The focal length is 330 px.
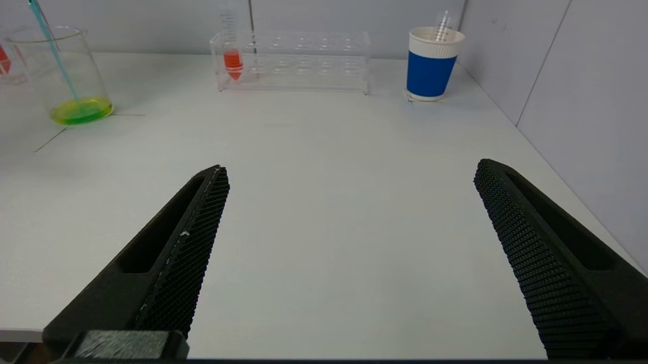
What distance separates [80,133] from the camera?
409mm

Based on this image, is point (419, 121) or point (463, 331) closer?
point (463, 331)

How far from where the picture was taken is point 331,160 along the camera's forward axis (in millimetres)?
374

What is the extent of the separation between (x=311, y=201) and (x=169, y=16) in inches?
21.24

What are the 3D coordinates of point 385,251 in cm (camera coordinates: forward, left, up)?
(27.2, -4.9, -5.4)

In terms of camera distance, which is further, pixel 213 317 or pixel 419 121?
pixel 419 121

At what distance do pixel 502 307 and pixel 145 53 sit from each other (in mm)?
740

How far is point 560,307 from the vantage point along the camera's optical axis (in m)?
0.078

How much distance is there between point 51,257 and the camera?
0.851 ft

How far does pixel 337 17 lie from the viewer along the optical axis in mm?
621

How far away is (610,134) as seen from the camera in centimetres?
29.3

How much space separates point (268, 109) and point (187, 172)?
165 mm

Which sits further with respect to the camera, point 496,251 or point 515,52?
point 515,52

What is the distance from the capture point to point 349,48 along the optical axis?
65.2 cm

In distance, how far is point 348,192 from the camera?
329 mm

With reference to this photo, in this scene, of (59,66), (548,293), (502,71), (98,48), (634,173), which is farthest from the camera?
(98,48)

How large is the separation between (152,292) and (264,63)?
0.552m

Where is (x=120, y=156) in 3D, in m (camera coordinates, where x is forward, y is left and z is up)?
(0.371, 0.233, 0.034)

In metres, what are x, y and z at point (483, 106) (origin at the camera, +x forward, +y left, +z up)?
(0.493, -0.235, 0.119)

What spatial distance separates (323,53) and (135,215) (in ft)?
1.620

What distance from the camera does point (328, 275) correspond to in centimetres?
25.2

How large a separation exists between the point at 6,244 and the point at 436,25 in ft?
2.273

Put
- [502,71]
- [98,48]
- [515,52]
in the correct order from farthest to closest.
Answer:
[98,48] → [502,71] → [515,52]
